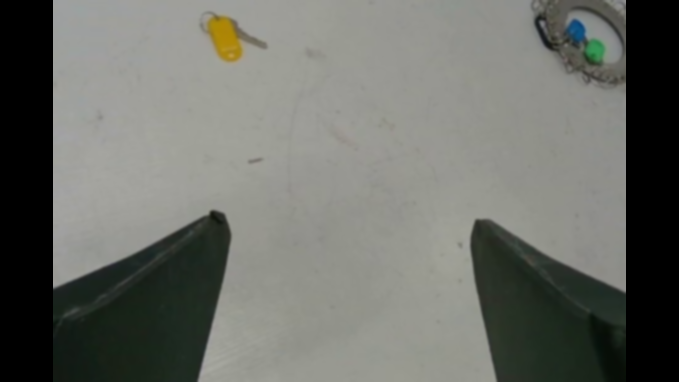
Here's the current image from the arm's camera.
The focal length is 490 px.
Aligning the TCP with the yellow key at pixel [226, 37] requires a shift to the left.
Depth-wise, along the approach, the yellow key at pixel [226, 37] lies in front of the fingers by 29 cm.
